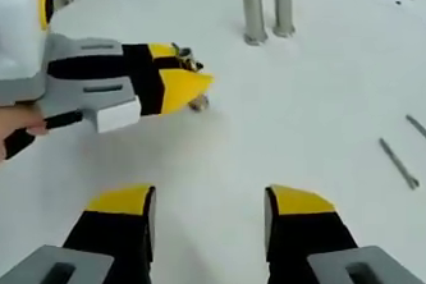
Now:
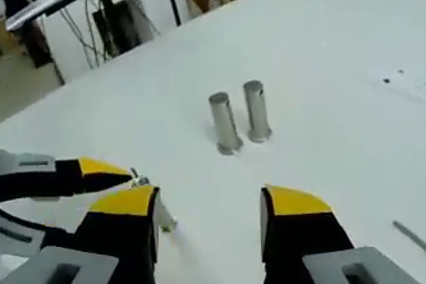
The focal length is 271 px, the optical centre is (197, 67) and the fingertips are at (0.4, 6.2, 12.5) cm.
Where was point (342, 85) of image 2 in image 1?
out of view
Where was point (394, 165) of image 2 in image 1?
[405, 71]
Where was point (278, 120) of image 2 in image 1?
[299, 21]
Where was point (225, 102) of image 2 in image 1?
out of view
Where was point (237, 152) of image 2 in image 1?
[262, 44]
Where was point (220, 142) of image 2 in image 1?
[247, 33]
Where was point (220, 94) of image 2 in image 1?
out of view
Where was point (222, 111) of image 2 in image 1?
[254, 0]
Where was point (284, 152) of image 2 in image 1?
[306, 47]
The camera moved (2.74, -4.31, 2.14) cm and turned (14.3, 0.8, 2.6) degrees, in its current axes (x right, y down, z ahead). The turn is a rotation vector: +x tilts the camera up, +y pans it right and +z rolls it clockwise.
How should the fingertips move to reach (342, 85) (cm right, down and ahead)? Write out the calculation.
Match in image 1: out of view, so can't triangulate
Estimated depth ~ 31.2 cm
Right of the camera ~ 18.6 cm
Down from the camera ~ 2.3 cm
Offset = (right, down, depth) - fingertips = (18.6, 2.3, 31.2) - (0.4, 6.2, 12.5) = (18.2, -3.9, 18.7) cm
Between the fingers? no
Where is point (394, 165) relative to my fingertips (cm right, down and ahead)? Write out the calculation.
Match in image 1: (405, 71)
Lens distortion: too large to triangulate
Estimated depth ~ 18.9 cm
Right of the camera ~ 18.2 cm
Down from the camera ~ 9.1 cm
Offset = (right, down, depth) - fingertips = (18.2, 9.1, 18.9) - (0.4, 6.2, 12.5) = (17.8, 2.9, 6.4) cm
Between the fingers? no
